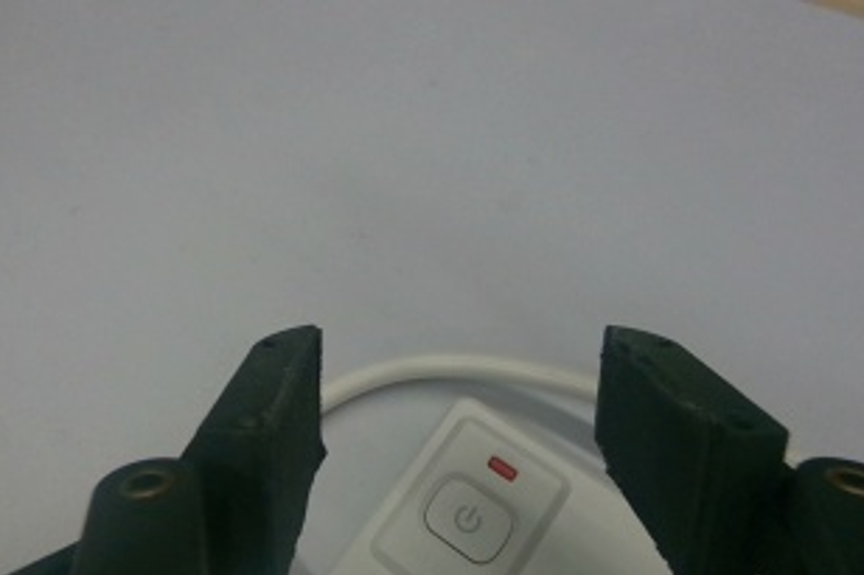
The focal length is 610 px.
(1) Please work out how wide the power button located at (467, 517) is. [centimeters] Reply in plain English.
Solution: The true width of the power button located at (467, 517) is 1.7 cm.
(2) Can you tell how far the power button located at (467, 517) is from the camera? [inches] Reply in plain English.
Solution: From where the picture was taken, the power button located at (467, 517) is about 5.1 in away.
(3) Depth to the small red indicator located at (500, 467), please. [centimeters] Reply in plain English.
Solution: Relative to the camera, the small red indicator located at (500, 467) sits at a depth of 13.4 cm.
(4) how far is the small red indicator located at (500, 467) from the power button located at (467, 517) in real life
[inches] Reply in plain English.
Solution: distance from the power button located at (467, 517) to the small red indicator located at (500, 467) is roughly 0.5 in
